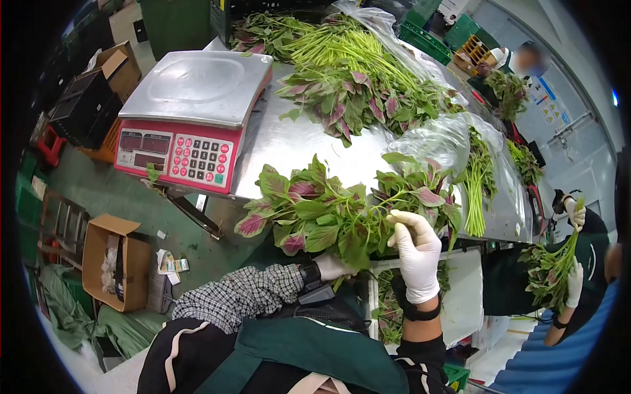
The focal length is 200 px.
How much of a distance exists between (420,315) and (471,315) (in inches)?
32.55

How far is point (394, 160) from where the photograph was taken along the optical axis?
1.160ft

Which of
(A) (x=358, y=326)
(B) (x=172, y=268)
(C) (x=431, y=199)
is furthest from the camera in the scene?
(B) (x=172, y=268)

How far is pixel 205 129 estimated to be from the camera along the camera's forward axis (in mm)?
278

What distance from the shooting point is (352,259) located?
31.7 cm

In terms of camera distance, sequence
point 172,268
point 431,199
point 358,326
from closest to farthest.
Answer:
point 431,199
point 358,326
point 172,268

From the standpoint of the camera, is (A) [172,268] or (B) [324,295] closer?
(B) [324,295]

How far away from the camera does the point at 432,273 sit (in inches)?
9.15

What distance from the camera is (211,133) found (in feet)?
0.933

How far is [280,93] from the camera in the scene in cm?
45.0

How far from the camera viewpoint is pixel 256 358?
0.503 ft

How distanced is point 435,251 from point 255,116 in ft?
1.451

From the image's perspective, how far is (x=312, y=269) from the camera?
359mm

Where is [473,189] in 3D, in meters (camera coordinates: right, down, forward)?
(0.487, -0.031, 0.516)

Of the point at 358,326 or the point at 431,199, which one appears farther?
the point at 358,326

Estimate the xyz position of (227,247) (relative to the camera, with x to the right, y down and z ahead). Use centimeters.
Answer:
(-56.0, 29.0, 106.6)

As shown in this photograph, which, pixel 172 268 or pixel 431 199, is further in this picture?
pixel 172 268

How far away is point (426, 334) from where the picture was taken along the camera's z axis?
24.1 cm

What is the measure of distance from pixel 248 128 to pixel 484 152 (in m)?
0.728

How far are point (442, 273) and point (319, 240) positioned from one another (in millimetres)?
946

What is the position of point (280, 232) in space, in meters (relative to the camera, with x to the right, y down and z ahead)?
(-0.076, 0.060, 0.351)

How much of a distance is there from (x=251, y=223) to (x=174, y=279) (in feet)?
3.406

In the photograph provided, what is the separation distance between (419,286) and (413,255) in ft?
0.150
